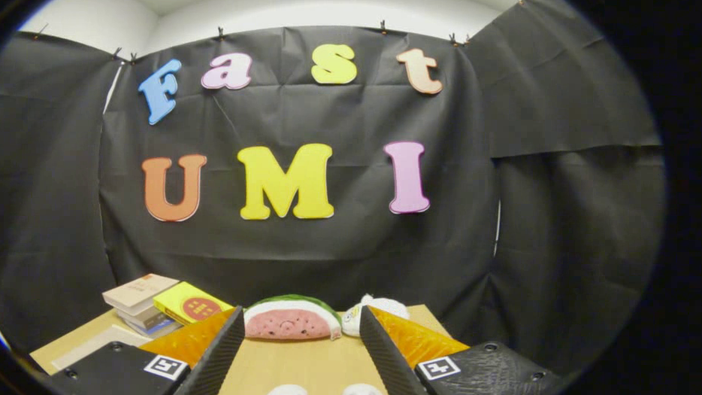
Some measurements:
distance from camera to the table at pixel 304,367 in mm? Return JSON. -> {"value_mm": 435}
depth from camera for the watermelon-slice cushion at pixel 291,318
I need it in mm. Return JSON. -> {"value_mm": 554}
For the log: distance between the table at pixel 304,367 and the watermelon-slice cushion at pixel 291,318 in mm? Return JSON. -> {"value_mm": 166}
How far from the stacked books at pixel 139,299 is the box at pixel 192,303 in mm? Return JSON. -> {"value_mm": 183}
